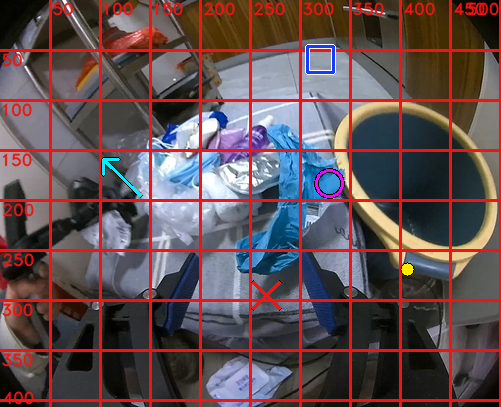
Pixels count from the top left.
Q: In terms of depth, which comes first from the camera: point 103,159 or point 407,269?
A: point 407,269
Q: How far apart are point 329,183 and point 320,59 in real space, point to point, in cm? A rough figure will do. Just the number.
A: 133
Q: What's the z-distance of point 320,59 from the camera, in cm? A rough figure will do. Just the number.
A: 97
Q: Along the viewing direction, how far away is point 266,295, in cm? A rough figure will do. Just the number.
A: 18
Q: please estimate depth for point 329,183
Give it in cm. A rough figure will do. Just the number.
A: 18
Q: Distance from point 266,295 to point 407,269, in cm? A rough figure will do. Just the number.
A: 14
